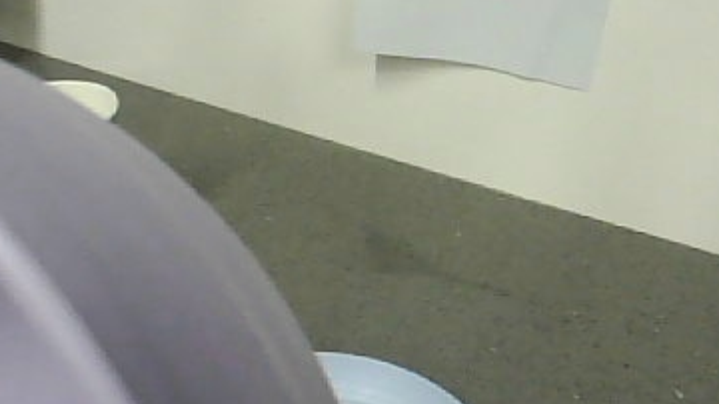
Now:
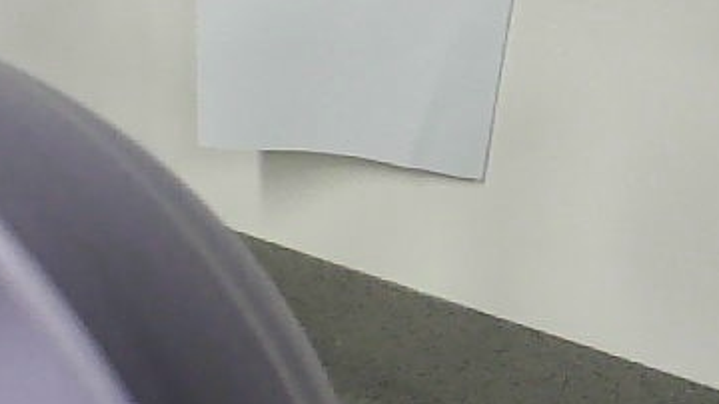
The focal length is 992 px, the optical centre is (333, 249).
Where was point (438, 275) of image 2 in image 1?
[542, 181]
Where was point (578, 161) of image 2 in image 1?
[675, 73]
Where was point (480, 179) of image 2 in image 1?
[589, 88]
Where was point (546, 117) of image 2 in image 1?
[649, 35]
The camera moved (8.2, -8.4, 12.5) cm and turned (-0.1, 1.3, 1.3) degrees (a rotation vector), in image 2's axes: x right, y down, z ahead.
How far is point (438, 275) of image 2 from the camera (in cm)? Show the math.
Same point in image 1: (542, 181)
Lens distortion: small
Corrected for the turn = (542, 181) rotated by (0.1, -1.3, -1.3) degrees = (517, 175)
Disparity in y = 175 - 275 = -100 px
Pixels from centre = 175 - 249 = -74 px
Depth = (focal length × move down - pixels from centre × move ahead) / disparity = (992 × (-8.4) - (-74) × 12.5) / (-100) = (-8332.8 - (-925)) / (-100) = -7407.8 / (-100) = 74.1 cm
